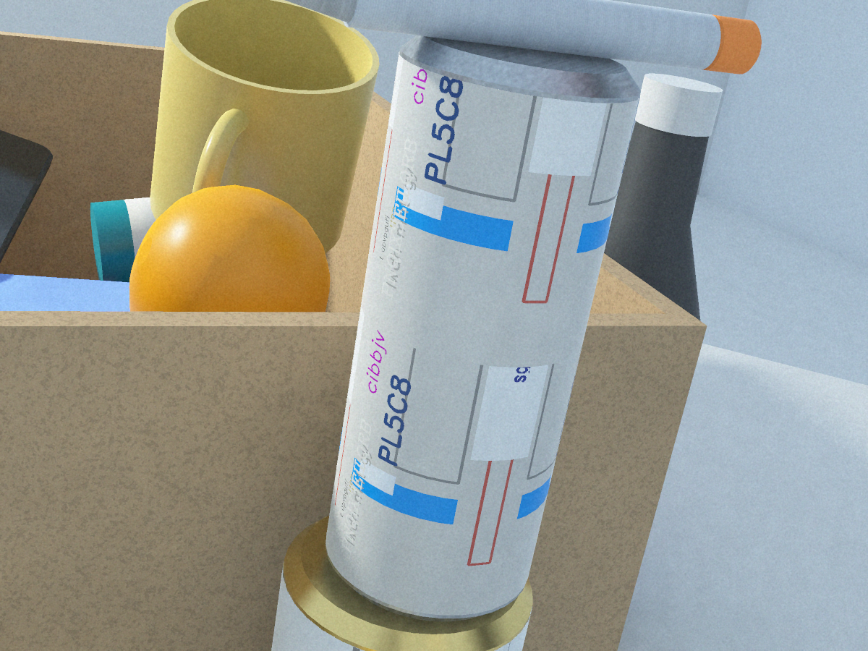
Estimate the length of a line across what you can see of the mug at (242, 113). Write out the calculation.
Actual size ≈ 8.7 cm
Edge pixels: (160, 98), (362, 137)
Size in the image = √((362 − 160)² + (137 − 98)²) = 206 px
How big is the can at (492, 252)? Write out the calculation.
Actual size ≈ 13.3 cm
Edge pixels: (437, 620), (523, 48)
Size in the image = √((523 − 437)² + (620 − 48)²) = 578 px
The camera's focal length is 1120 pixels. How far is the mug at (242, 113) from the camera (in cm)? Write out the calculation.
Distance from the camera = focal length × actual size / size in the image = 1120 × 8.7 / 206 = 47.3 cm
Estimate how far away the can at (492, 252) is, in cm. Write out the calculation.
Distance from the camera = focal length × actual size / size in the image = 1120 × 13.3 / 578 = 25.8 cm
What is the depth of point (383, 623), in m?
0.267
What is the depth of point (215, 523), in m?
0.318
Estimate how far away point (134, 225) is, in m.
0.516
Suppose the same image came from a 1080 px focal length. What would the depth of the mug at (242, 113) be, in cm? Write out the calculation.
Distance from the camera = focal length × actual size / size in the image = 1080 × 8.7 / 206 = 45.6 cm
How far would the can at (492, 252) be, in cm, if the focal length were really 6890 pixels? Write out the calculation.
Distance from the camera = focal length × actual size / size in the image = 6890 × 13.3 / 578 = 158.5 cm
